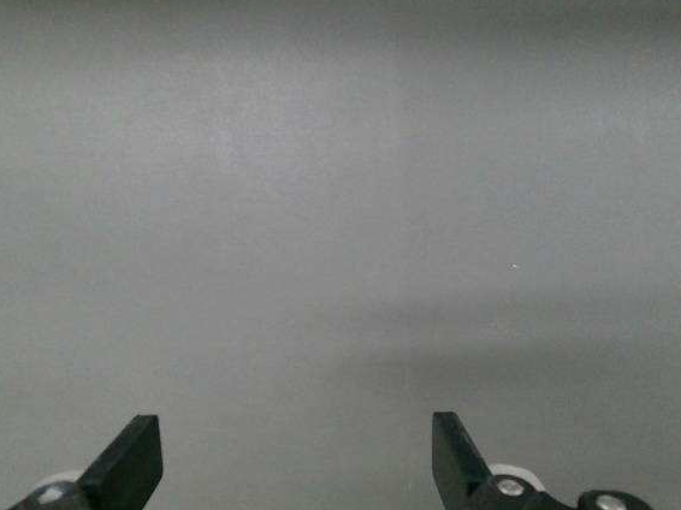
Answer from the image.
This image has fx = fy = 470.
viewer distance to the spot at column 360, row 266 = 0.582 m
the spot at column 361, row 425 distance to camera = 0.609 m
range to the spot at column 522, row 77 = 0.553 m
